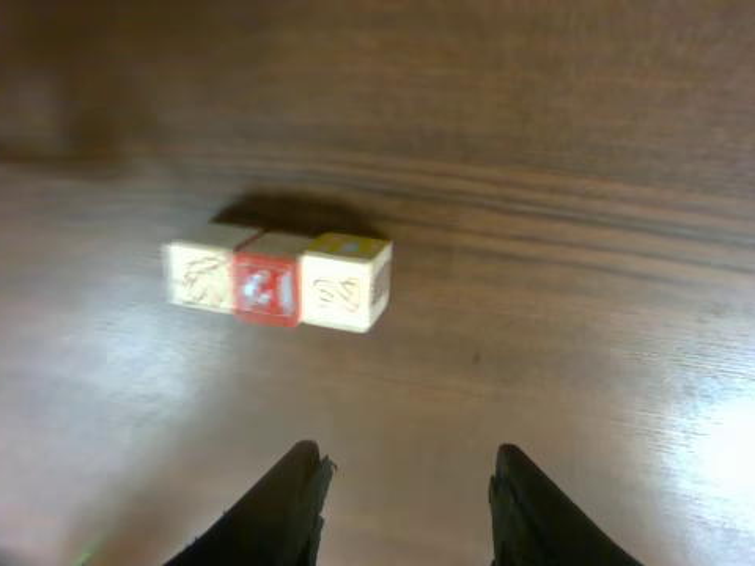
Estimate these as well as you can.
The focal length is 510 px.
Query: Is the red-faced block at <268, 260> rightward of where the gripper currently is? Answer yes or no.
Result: No.
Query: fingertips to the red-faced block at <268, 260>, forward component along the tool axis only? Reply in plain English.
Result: Ignoring sideways offset, the red-faced block at <268, 260> is ahead of the fingertips along the approach axis by 118 millimetres.
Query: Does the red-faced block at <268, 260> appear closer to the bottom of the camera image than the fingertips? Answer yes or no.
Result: No.
